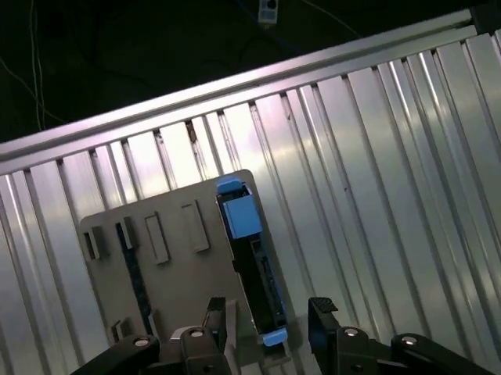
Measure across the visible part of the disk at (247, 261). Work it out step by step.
True size ≈ 2.4 cm
Endpoints: (233, 265), (267, 256)
Size in pixels = √((267 − 233)² + (265 − 256)²) = 35 px
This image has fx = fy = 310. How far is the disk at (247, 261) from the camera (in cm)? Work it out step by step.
Distance from the camera = focal length × true size ÷ size in pixels = 310 × 2.4 ÷ 35 = 21.3 cm
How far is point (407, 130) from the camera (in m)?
0.381
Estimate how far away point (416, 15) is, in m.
1.265
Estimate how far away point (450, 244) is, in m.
0.376
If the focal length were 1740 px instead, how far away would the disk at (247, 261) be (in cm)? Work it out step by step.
Distance from the camera = focal length × true size ÷ size in pixels = 1740 × 2.4 ÷ 35 = 119.3 cm
